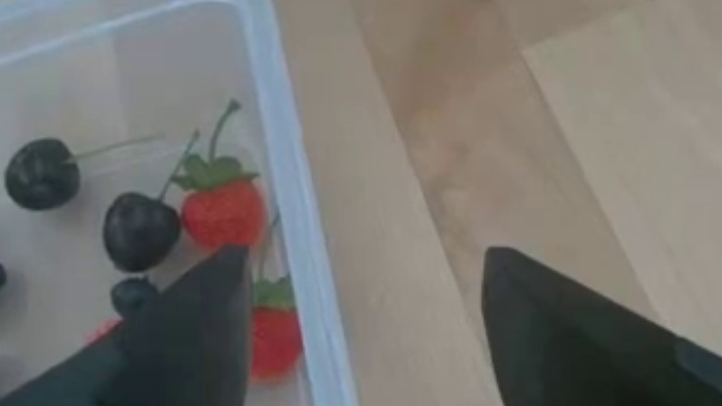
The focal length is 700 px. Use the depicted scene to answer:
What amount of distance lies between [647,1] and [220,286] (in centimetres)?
19.7

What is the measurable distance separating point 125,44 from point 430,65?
10.0 centimetres

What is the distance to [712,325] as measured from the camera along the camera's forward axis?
0.194 m

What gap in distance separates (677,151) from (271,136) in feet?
0.417

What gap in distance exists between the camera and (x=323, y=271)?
0.144m

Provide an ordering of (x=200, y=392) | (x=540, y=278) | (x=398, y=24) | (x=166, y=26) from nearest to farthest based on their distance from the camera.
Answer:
(x=200, y=392), (x=540, y=278), (x=166, y=26), (x=398, y=24)

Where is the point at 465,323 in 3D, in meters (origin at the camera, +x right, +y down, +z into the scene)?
(0.029, 0.034, 0.205)

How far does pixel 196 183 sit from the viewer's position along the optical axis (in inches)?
9.08

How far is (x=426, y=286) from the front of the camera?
0.692 feet

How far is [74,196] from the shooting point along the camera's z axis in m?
0.237

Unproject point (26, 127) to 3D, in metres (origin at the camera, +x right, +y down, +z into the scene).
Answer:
(-0.110, -0.025, 0.224)

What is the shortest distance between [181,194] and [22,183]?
52 millimetres

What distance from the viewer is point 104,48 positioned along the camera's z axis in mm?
204

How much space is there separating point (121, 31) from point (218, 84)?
1.54 inches

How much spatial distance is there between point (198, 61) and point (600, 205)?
12.8 cm

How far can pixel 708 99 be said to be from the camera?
8.57 inches

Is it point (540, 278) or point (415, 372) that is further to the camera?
point (415, 372)

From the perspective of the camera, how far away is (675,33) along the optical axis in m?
0.228

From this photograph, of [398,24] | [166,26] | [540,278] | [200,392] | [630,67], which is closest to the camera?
[200,392]

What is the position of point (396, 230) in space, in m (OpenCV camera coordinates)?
(0.010, 0.008, 0.219)

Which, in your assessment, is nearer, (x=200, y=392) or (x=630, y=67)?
(x=200, y=392)

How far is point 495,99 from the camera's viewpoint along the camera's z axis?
0.230 m

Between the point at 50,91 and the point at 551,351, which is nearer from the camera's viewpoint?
the point at 551,351
